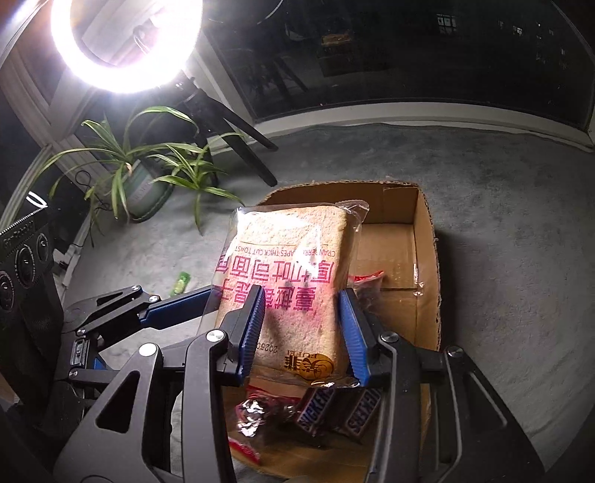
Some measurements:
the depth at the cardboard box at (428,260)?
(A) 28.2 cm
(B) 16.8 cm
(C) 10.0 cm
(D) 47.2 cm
B
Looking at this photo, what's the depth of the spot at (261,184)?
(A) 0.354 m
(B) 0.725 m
A
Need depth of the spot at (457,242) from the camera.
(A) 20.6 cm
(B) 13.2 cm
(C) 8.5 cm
A
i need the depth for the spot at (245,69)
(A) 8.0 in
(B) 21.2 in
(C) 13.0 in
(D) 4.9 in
C
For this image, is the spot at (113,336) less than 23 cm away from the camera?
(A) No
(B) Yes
B
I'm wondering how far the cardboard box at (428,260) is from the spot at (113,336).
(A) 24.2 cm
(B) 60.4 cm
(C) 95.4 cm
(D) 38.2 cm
A
